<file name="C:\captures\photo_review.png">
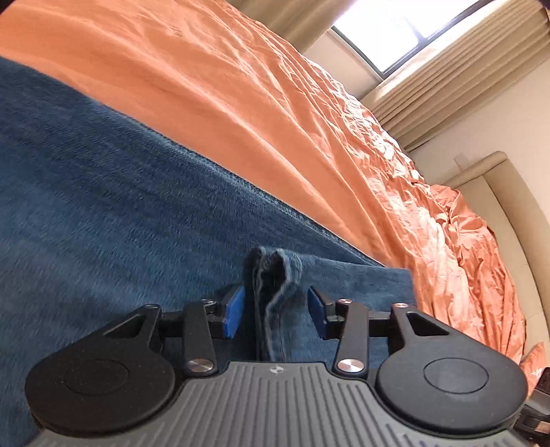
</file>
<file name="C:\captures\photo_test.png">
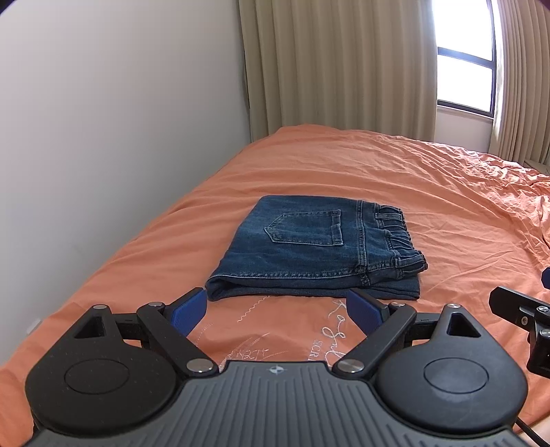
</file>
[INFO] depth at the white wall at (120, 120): 0.821 m
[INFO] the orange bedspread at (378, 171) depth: 0.737 m
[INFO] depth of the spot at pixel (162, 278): 0.413 m
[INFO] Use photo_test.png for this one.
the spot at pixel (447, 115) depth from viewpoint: 1.455 m
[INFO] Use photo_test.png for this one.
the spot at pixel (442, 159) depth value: 0.855 m
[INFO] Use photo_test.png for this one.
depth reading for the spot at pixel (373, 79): 1.417 m
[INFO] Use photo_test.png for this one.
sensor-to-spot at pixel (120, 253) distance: 0.469 m
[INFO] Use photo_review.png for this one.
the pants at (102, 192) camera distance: 0.110 m
